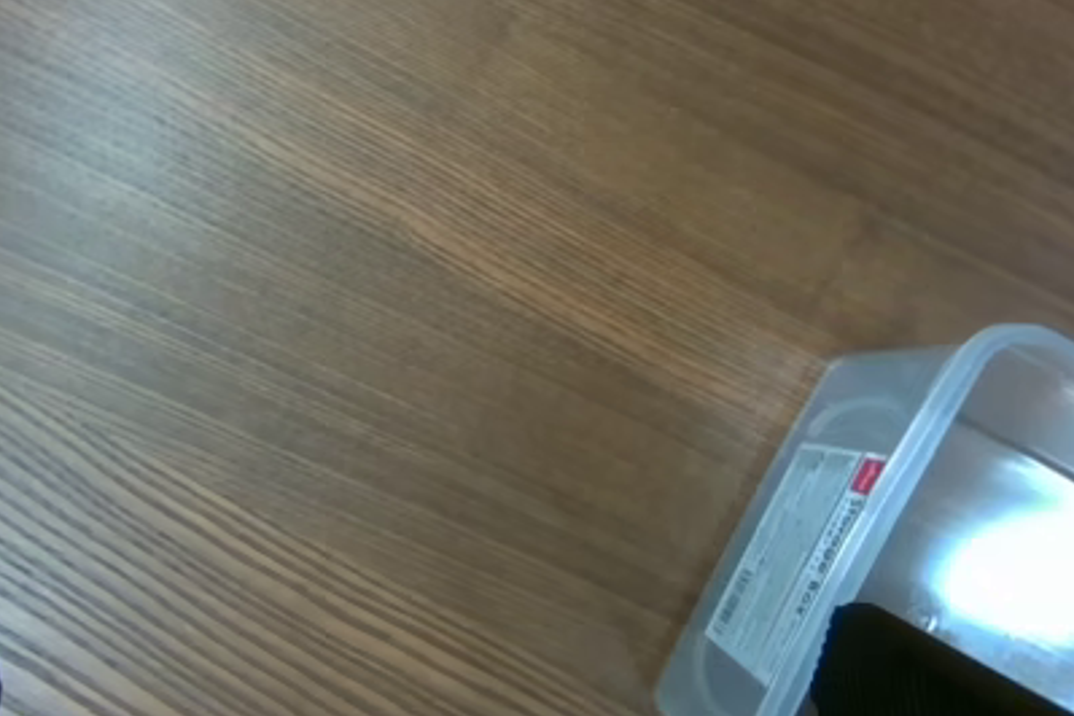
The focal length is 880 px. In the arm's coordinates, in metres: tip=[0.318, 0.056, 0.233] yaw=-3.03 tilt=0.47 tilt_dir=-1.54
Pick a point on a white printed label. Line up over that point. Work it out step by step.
White printed label: pixel (803, 531)
Spot straight below the gripper: (385, 433)
Gap right in the image: about 0.144 m
Gap up in the image: about -0.030 m
Image right, in the arm's axes = (cos(yaw), sin(yaw)) = (cos(-3.03), sin(-3.03)) = (-0.994, -0.111)
Image up, in the arm's axes = (-sin(yaw), cos(yaw)) = (0.111, -0.994)
Move = gap right * image right + gap up * image up = 0.144 * (-0.994, -0.111) + (-0.030) * (0.111, -0.994) = (-0.146, 0.014) m
Goal = tip + move = (0.318, 0.056) + (-0.146, 0.014) = (0.172, 0.070) m
Length of the move = sqrt((-0.146)^2 + 0.014^2) = 0.147 m
Lined up already (within 0.02 m)? 0.147 >= 0.02, so no
